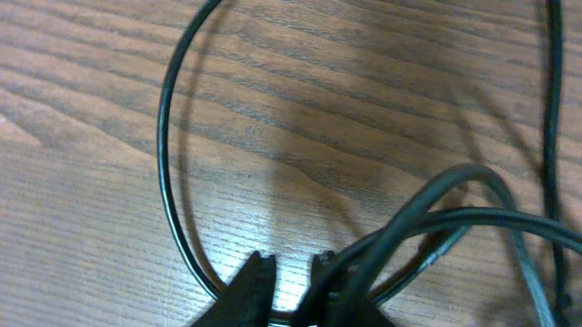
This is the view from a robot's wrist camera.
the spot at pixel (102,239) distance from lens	0.147 metres
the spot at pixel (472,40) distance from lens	0.130 metres
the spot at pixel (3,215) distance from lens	0.152 metres
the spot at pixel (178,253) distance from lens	0.144 metres
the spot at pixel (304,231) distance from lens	0.138 metres
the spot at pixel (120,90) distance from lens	0.145 metres
